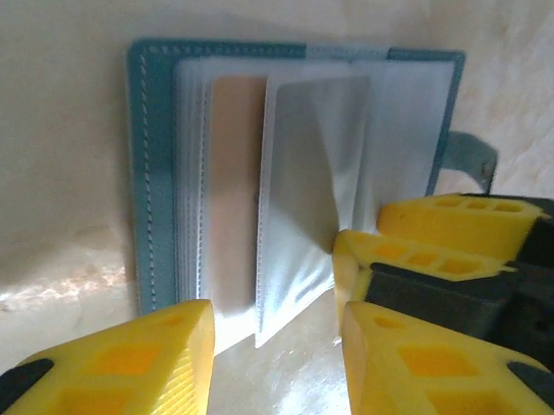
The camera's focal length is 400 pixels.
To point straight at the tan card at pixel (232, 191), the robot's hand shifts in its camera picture up.
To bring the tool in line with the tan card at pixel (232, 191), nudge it left.
